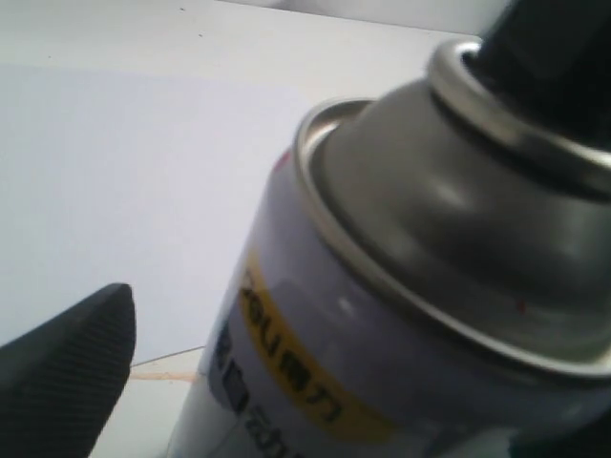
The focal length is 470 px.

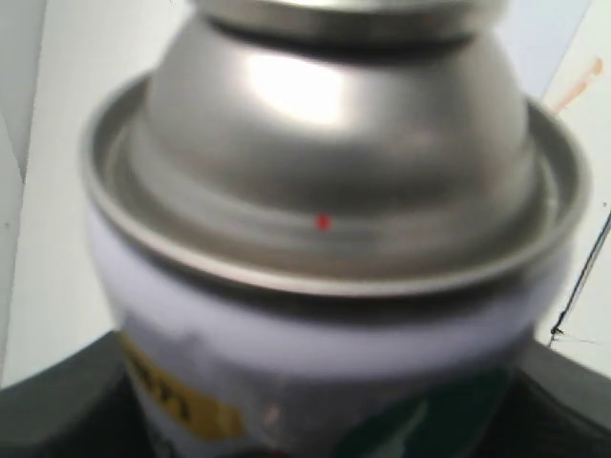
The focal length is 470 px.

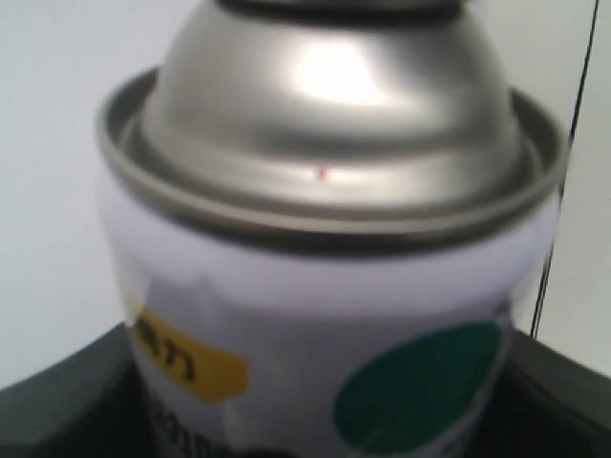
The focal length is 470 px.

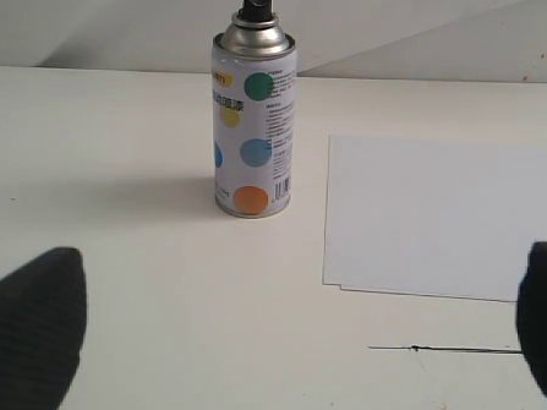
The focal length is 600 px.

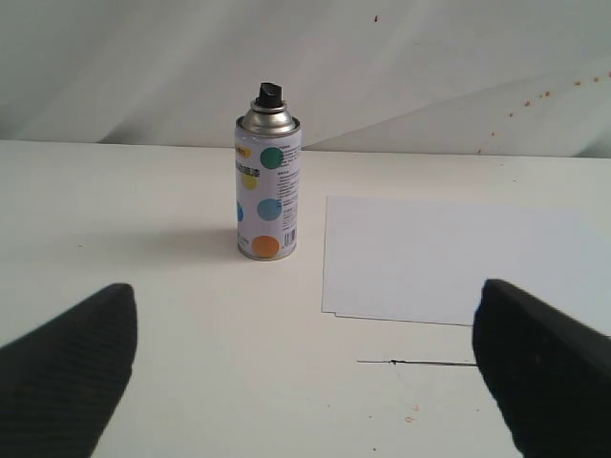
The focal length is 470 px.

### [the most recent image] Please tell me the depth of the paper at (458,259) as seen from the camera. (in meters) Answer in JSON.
{"estimate_m": 0.477}

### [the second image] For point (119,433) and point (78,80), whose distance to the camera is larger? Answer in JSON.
{"estimate": "point (78,80)"}

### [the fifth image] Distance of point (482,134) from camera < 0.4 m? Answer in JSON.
{"estimate": false}

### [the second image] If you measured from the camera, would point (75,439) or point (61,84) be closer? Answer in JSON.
{"estimate": "point (75,439)"}

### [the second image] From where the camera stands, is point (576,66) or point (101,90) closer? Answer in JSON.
{"estimate": "point (576,66)"}

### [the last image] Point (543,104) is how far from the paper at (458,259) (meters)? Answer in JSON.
{"estimate_m": 0.335}

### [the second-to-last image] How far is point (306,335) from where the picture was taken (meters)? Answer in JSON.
{"estimate_m": 0.370}

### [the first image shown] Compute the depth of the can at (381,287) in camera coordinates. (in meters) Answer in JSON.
{"estimate_m": 0.051}

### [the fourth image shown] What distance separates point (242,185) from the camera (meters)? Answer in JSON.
{"estimate_m": 0.448}

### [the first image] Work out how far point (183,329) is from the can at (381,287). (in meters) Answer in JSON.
{"estimate_m": 0.152}

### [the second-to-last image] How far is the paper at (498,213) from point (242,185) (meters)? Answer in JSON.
{"estimate_m": 0.204}

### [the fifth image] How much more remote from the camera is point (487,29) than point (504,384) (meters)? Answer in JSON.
{"estimate_m": 0.520}

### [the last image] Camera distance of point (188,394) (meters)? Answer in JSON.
{"estimate_m": 0.326}

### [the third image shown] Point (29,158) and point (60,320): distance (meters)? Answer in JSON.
{"estimate_m": 0.058}

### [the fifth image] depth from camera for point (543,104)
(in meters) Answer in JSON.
{"estimate_m": 0.675}

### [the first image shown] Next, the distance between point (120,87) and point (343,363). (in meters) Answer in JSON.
{"estimate_m": 0.288}

